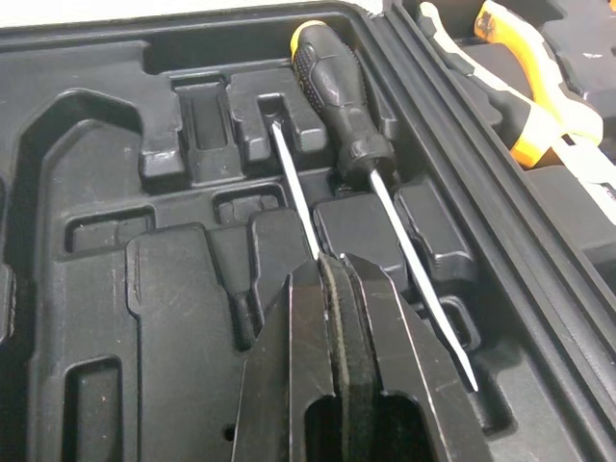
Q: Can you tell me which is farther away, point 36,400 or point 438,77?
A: point 438,77
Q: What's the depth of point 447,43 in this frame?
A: 6.1 in
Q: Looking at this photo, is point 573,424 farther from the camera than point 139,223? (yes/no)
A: no
